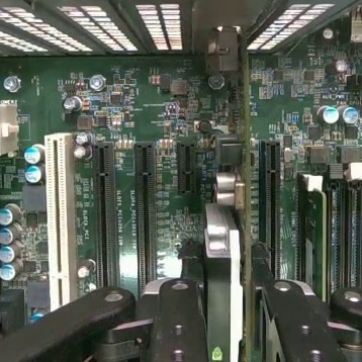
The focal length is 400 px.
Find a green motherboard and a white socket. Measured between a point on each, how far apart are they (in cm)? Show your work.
Green motherboard: at (151, 104), depth ≈ 19.9 cm
White socket: at (60, 217), depth ≈ 18.8 cm
Gap in the image plane ≈ 6.8 cm
Depth gap = 19.9 − 18.8 = 1.1 cm
Total distance = √(gap in the image plane² + depth gap²) = √(6.8² + 1.1²) = 6.9 cm
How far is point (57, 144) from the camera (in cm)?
18.6
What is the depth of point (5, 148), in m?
0.183
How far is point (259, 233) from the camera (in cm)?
20.0
